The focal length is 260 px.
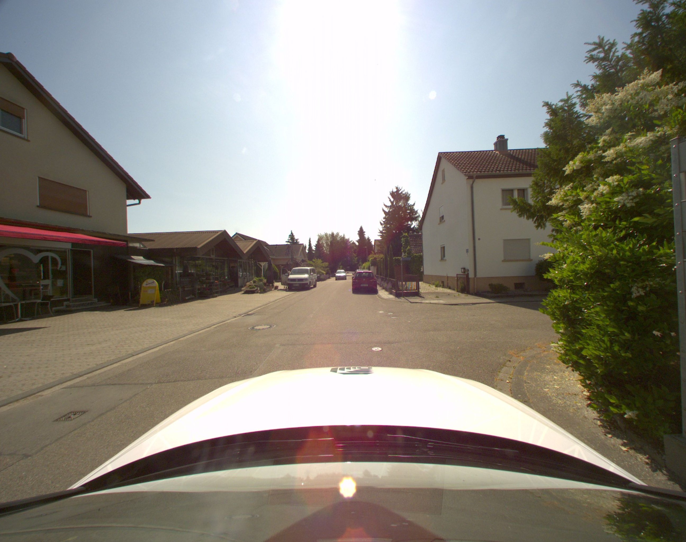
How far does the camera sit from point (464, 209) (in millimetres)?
14561

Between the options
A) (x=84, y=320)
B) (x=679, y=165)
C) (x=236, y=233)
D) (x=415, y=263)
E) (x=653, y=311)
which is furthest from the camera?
(x=236, y=233)

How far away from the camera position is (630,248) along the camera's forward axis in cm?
229

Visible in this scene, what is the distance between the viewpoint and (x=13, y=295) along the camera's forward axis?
459 inches

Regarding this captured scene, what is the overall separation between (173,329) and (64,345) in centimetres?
224

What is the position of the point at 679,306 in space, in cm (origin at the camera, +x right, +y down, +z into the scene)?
(233, 26, 180)

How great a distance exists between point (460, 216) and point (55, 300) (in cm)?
2016

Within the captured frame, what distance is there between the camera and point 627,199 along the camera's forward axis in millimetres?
2398

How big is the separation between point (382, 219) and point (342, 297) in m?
46.2

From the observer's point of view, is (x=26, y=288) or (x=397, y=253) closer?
(x=26, y=288)

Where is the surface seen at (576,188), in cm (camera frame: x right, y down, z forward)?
(284, -99, 320)

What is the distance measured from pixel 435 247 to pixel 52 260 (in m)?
22.0

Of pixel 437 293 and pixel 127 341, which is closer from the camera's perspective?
pixel 127 341

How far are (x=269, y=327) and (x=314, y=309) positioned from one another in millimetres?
2955

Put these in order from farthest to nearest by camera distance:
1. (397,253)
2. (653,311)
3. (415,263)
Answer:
(397,253) → (415,263) → (653,311)

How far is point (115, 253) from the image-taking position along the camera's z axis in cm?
1389

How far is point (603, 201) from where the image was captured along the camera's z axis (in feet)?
8.22

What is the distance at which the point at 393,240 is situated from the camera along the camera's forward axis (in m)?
54.3

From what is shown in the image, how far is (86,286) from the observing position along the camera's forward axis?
41.5 ft

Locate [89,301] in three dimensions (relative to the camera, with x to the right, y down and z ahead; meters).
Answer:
(-12.63, 1.53, 12.54)

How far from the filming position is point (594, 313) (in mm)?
2364

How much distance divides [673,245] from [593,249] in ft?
1.75

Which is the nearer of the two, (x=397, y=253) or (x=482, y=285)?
(x=482, y=285)
